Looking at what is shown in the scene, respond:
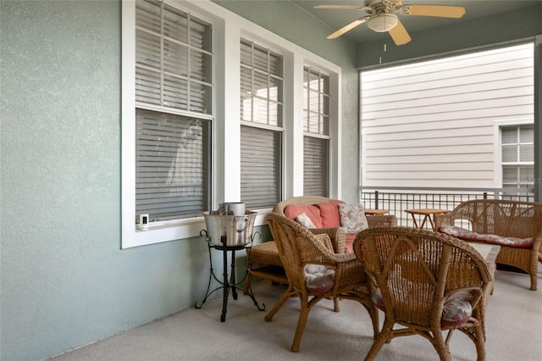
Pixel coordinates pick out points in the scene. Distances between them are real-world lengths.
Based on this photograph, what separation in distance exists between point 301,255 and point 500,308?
198cm

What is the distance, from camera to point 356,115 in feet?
19.1

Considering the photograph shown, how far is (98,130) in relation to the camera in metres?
2.44

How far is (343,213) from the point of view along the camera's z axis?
4.33 meters

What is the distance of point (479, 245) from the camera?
342 cm

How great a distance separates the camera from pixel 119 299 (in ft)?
8.43

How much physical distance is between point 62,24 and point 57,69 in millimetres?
298

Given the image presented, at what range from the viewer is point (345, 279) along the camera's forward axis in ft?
7.77

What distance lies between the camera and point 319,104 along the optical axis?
5.20m

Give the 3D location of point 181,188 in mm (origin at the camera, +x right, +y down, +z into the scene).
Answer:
(-804, 72, 3217)

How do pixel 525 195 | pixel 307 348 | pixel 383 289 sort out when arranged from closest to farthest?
pixel 383 289
pixel 307 348
pixel 525 195

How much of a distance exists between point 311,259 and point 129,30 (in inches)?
82.2

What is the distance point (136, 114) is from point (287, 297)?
184 centimetres

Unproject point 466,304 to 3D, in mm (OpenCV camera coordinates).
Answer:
(1036, 659, 1897)

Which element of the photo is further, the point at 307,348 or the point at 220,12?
the point at 220,12

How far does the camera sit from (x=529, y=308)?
3049 millimetres

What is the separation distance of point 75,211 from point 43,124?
0.57m

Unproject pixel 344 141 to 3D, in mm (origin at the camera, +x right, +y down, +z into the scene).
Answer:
(1129, -607, 5508)

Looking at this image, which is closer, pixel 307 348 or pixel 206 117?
pixel 307 348

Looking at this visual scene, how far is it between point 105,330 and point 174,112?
1.77m

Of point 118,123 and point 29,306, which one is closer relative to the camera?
point 29,306

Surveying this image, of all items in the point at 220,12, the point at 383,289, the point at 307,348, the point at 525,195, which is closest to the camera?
the point at 383,289

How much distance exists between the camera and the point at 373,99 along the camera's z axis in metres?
6.90
